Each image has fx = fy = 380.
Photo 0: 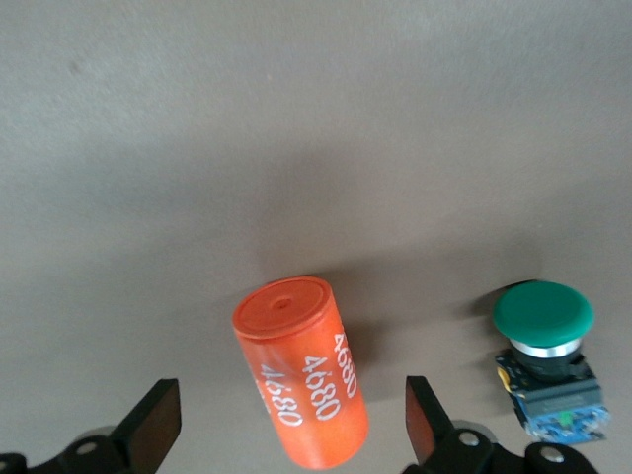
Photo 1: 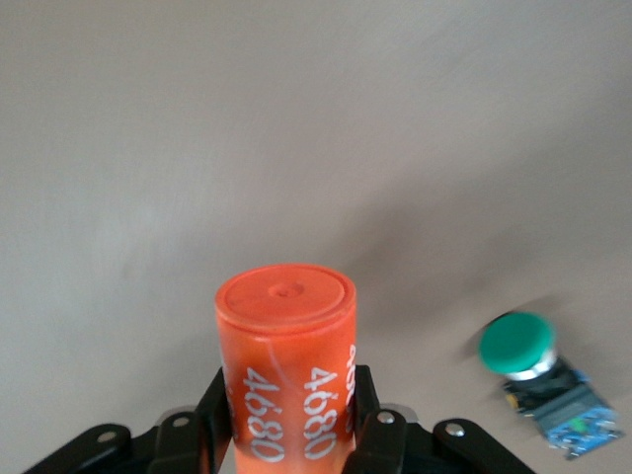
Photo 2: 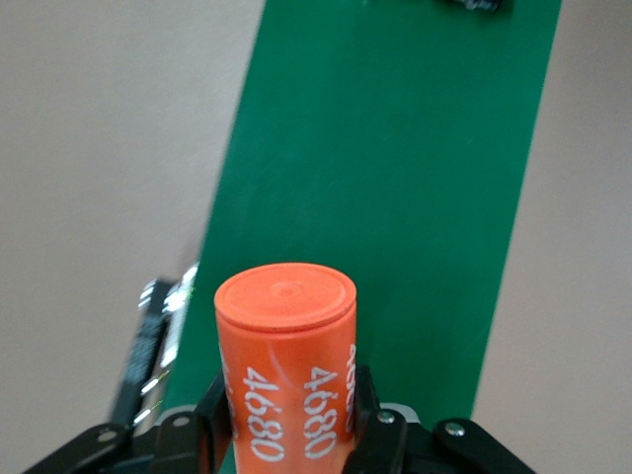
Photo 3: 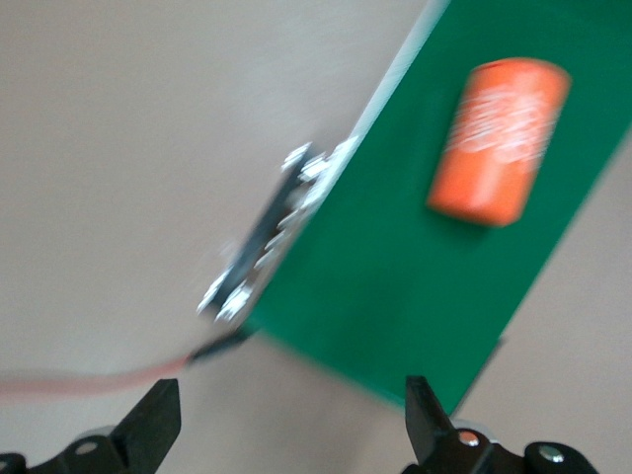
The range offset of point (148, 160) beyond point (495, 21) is 2.2 inches.
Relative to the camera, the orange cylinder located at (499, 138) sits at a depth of 8.5 inches.
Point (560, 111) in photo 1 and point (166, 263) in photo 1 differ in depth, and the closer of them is point (560, 111) in photo 1.
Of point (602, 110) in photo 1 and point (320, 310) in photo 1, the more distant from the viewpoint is point (602, 110) in photo 1.
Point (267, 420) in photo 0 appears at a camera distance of 8.9 inches.
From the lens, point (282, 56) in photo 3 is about 11.4 inches away.
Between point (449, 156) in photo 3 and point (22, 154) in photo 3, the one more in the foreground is point (449, 156) in photo 3.
